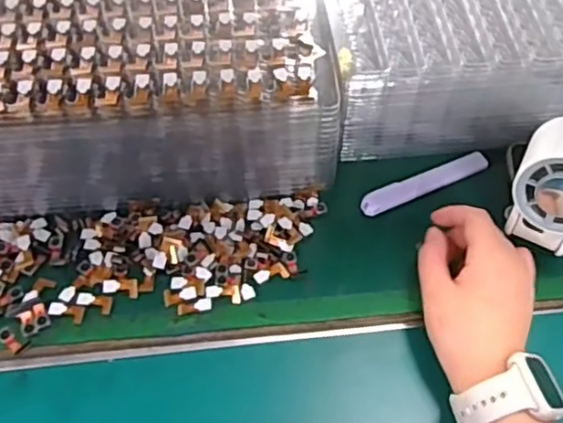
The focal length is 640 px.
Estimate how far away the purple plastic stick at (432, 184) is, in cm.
49.6
